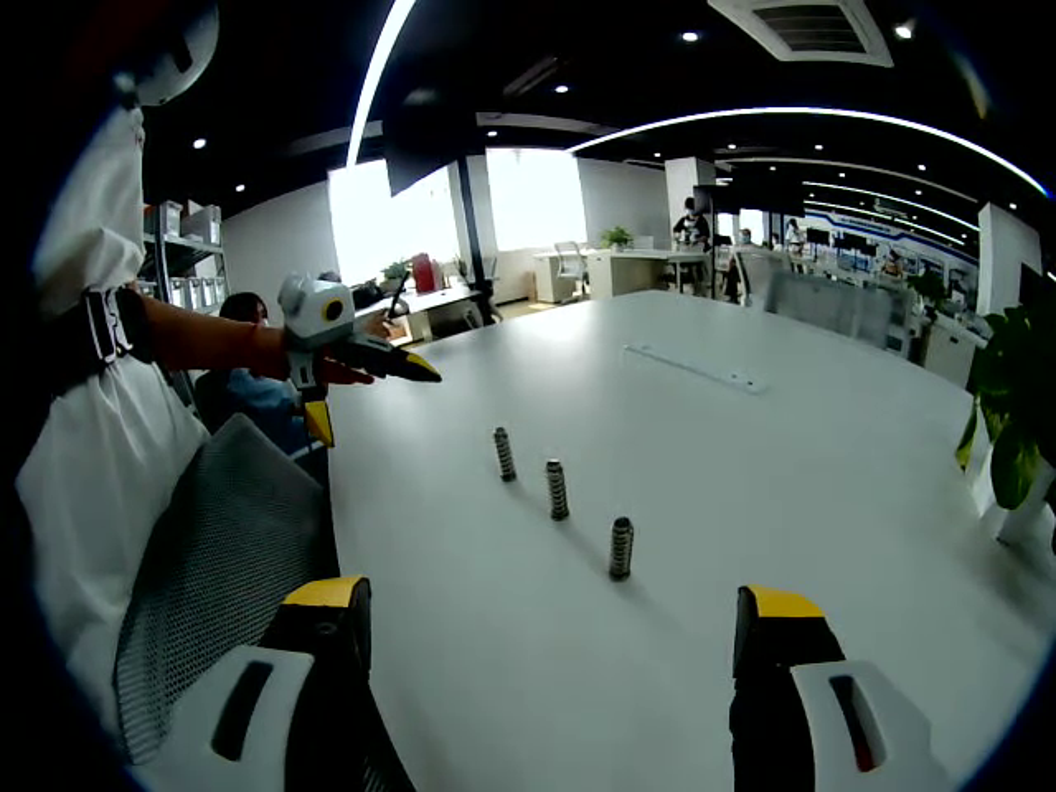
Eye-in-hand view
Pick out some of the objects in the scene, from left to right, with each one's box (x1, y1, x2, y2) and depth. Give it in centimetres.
- white office desk: [330, 292, 1056, 792], 28.5 cm
- white office desk: [356, 285, 478, 342], 95.7 cm
- green potted plant: [380, 261, 409, 294], 290.7 cm
- metal spring: [493, 427, 516, 482], 33.8 cm
- white office desk: [535, 249, 708, 299], 383.2 cm
- metal spring: [546, 459, 569, 520], 28.4 cm
- gray mesh chair: [554, 243, 589, 305], 435.4 cm
- green potted plant: [601, 226, 634, 252], 411.7 cm
- metal spring: [609, 516, 634, 581], 21.5 cm
- white plastic strip: [624, 345, 766, 394], 49.8 cm
- gray mesh chair: [734, 246, 792, 309], 154.8 cm

